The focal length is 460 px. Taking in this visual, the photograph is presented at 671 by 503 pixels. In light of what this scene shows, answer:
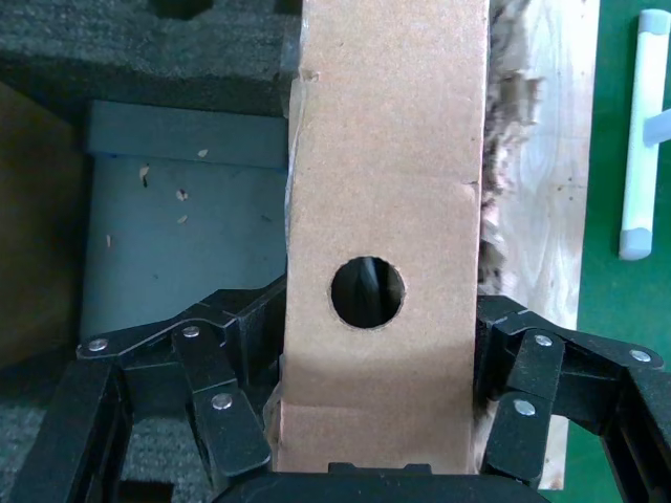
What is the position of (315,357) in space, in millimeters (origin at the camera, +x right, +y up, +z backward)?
(-5, -28, -119)

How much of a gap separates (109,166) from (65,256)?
0.089 meters

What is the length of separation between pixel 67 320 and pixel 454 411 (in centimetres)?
35.6

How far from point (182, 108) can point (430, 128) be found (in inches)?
10.05

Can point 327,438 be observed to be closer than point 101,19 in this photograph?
Yes

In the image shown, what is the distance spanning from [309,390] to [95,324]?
0.982 feet

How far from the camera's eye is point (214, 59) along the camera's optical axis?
26.8cm

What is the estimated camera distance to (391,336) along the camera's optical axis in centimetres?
11.9

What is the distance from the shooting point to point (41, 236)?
0.355 metres

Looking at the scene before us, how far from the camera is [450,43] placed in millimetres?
121

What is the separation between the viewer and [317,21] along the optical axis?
0.398 ft

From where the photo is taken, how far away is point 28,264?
0.346 metres

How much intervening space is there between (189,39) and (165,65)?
21 millimetres

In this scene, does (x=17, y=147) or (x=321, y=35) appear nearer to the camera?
(x=321, y=35)

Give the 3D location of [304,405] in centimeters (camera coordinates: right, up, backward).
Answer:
(-0.8, -4.0, -11.9)

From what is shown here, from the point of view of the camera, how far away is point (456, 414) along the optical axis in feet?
0.388

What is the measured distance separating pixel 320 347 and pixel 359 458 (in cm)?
3.0

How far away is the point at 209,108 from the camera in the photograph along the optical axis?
1.050 feet

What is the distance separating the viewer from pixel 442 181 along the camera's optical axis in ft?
0.393

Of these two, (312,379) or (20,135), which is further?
(20,135)

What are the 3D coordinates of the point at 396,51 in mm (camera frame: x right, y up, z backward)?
(16, 53, -121)
